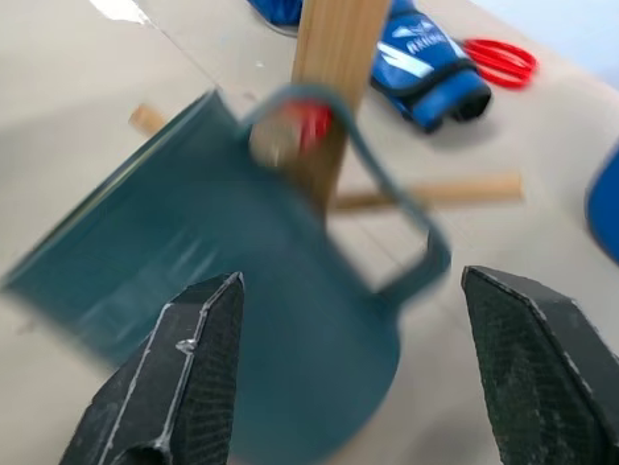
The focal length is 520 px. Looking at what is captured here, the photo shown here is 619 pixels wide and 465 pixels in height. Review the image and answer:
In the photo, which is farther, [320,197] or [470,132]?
[470,132]

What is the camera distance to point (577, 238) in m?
0.346

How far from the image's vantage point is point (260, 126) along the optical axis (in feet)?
0.486

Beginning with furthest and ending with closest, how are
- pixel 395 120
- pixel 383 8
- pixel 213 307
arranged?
pixel 395 120 > pixel 383 8 > pixel 213 307

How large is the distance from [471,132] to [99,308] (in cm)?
33.6

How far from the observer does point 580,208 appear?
36.5 centimetres

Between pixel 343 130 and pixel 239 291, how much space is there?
6.4 cm

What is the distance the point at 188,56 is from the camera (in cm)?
41.3

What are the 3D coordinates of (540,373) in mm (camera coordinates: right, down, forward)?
(31, 19, 71)

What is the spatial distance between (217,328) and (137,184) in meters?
0.065

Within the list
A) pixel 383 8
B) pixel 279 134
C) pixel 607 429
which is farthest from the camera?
pixel 279 134

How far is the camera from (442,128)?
40.2 cm

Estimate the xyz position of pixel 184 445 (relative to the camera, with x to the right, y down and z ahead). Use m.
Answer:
(-0.015, 0.026, 0.063)

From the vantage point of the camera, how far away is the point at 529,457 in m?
0.074

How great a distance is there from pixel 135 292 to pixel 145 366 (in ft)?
0.249

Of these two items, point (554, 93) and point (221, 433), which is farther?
point (554, 93)

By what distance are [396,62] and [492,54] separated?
5.68 inches

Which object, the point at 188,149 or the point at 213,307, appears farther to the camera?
the point at 188,149

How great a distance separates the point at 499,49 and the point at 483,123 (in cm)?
10.2

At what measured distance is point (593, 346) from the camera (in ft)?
0.224

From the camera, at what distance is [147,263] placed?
138mm

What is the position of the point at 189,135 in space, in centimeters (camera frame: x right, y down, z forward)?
(-3.2, -2.6, 13.8)

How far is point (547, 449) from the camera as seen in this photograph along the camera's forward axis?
0.070 meters
